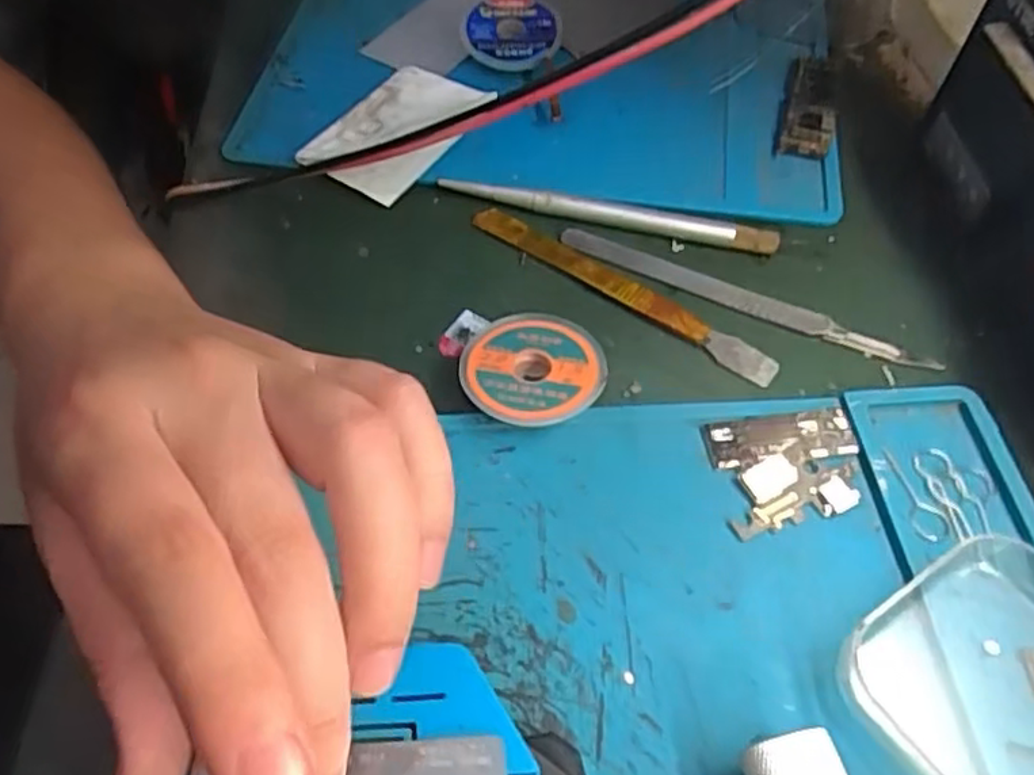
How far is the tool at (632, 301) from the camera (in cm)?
28.4
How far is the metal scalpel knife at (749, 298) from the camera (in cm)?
27.9
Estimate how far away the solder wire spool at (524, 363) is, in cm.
25.9
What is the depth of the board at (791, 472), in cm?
23.6
